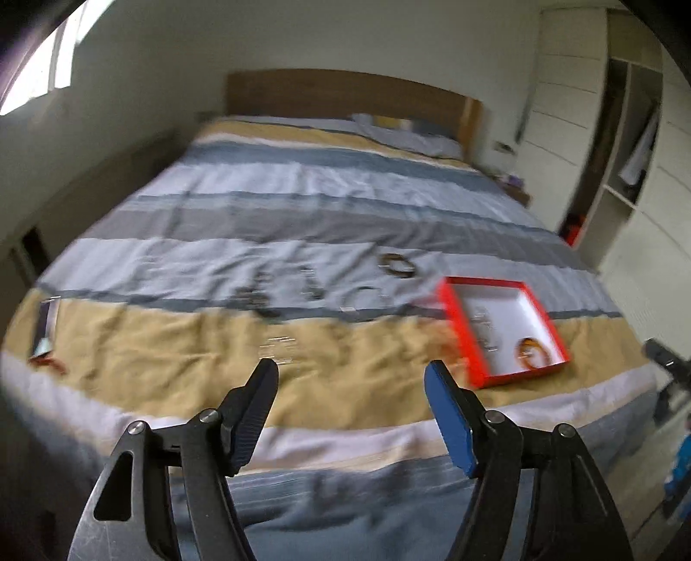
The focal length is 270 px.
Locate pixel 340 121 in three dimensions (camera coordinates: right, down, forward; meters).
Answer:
(-0.068, -1.070, 1.408)

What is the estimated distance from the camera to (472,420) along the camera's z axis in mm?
72

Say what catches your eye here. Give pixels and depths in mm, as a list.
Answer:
- pillow (405, 135): 1474 mm
- wooden headboard (345, 97): 1473 mm
- striped bed cover (302, 207): 655 mm
- box (518, 373): 316 mm

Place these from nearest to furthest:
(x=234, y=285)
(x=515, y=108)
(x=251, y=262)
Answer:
(x=234, y=285) < (x=251, y=262) < (x=515, y=108)

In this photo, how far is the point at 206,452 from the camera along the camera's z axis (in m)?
0.055

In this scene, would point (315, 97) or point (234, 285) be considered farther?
point (315, 97)

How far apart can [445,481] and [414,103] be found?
2.047 meters

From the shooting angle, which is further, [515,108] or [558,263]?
[515,108]

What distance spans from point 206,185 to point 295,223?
16.60 inches

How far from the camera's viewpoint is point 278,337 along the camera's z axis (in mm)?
354

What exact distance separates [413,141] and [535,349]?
151.9 centimetres

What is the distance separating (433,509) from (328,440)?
5.57 inches

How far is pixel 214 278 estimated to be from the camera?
41.7 cm

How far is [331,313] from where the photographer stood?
408 millimetres

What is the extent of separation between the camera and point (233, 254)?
0.472 metres

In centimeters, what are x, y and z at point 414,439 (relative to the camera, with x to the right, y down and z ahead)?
(6.8, 15.7, 25.2)

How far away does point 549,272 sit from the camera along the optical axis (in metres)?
0.591

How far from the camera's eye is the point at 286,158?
1.008 m
